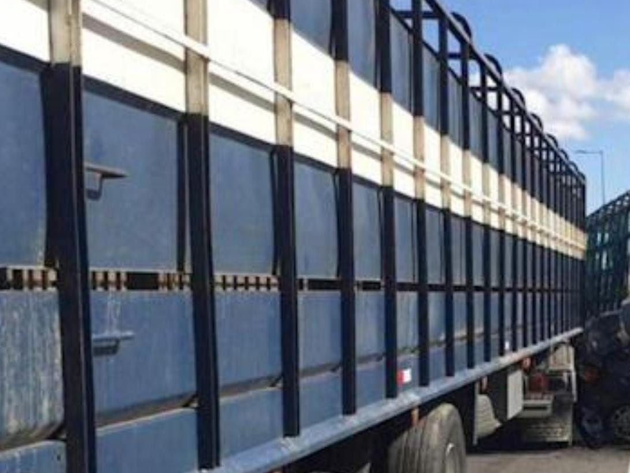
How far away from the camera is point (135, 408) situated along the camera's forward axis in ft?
10.1

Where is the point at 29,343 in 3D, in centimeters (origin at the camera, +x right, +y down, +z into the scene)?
(-58, 22, 260)

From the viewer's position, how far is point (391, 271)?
18.5ft

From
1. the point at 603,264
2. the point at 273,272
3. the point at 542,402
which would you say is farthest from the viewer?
the point at 603,264

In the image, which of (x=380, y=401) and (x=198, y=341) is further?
(x=380, y=401)

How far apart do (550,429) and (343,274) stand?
8845mm

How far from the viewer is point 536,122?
12.4 m

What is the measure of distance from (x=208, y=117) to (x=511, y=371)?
7.20 metres

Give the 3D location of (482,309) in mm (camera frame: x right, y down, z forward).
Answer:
(1130, 491, 8453)

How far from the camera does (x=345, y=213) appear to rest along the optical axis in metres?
4.88

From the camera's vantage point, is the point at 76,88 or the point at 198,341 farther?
the point at 198,341

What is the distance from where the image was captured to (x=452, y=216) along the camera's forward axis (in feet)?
23.9

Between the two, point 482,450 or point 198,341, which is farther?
point 482,450

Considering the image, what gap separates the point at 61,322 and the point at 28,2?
67 centimetres

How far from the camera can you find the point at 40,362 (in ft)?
8.67

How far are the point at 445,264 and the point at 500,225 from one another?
234 cm

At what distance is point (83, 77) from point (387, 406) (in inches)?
121

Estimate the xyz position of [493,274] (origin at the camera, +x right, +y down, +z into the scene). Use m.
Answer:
(1.27, 0.27, 8.93)

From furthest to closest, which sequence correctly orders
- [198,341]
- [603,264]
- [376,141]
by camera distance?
[603,264] → [376,141] → [198,341]

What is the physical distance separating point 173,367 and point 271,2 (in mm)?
1417

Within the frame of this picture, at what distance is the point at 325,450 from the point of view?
502cm

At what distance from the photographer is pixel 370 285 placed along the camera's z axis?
5.45 meters

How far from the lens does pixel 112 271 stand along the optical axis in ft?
9.96
